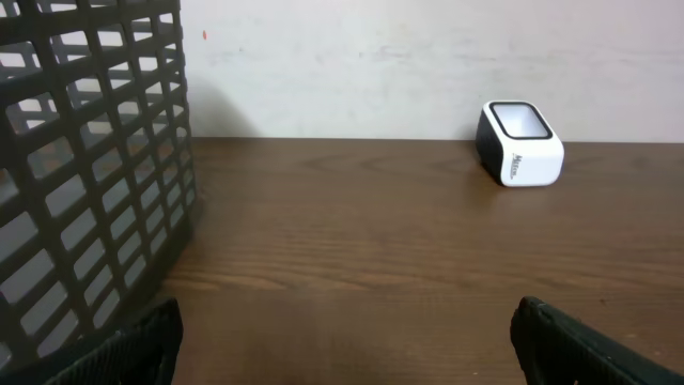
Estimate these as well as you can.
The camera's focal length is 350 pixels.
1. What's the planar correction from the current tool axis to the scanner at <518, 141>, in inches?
Right 9.2 inches; down 2.7 inches
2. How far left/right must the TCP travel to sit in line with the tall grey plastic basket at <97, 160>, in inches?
Left 6.4 inches
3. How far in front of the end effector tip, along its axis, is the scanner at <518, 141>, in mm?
375 millimetres
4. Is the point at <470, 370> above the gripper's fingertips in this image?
No
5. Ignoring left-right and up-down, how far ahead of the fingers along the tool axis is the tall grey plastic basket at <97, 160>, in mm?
141 millimetres
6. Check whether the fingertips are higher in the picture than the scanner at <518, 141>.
No
